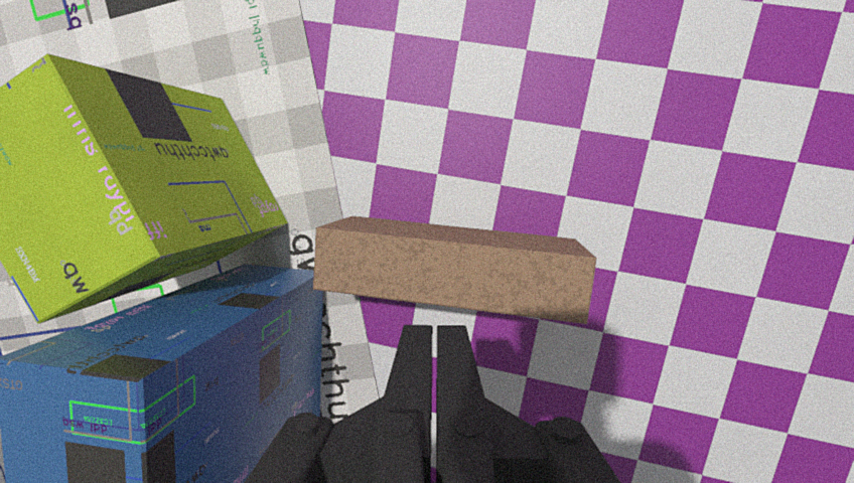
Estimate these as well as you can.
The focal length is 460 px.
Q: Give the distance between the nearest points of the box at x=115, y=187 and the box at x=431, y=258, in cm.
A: 3.3
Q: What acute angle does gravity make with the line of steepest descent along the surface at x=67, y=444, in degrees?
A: 90
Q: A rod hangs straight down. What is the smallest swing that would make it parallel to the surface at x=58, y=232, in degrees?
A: 90
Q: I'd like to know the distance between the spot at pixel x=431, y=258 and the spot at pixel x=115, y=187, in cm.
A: 10.5
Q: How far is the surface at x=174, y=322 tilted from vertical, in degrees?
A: 0
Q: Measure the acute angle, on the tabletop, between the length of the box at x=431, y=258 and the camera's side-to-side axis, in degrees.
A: 5
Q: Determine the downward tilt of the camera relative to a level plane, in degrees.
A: 78
